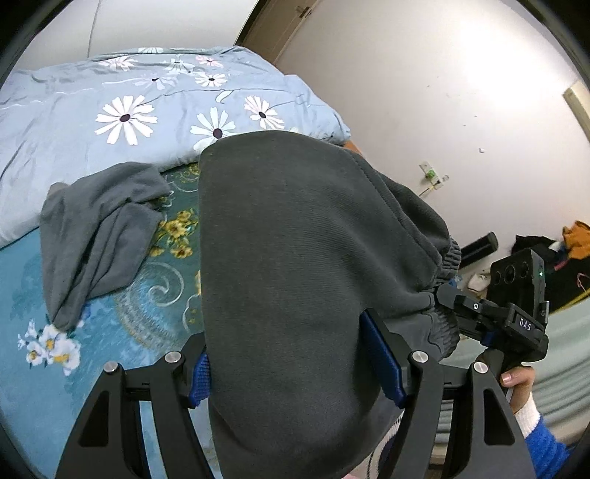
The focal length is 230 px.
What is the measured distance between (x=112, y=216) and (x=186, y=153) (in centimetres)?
24.7

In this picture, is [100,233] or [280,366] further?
[100,233]

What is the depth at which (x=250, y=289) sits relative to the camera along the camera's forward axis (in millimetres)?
91

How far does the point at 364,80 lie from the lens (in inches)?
61.03

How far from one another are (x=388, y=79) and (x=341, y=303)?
2121 mm

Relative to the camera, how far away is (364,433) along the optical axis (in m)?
0.09

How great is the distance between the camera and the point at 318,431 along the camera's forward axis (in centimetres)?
7.8

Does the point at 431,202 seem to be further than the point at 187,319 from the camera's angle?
Yes

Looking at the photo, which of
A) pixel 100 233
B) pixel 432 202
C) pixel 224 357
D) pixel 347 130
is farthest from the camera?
pixel 432 202

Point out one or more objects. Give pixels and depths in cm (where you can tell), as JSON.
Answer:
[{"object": "bed", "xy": [154, 294], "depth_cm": 35.5}, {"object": "folded dark grey trousers", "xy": [295, 280], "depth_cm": 9.6}, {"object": "loose grey garment", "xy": [99, 236], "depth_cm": 28.5}, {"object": "bedspread", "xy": [98, 344]}]

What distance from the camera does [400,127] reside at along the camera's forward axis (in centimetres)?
153.0

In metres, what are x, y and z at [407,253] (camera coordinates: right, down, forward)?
(0.078, 0.001, 0.142)

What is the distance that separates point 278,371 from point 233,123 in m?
0.67

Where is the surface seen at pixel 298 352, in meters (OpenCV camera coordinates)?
(0.002, 0.042, 0.088)

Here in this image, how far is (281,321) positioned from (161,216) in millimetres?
386

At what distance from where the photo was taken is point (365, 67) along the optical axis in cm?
146.6

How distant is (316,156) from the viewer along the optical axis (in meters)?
0.12

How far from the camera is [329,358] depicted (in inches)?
3.68
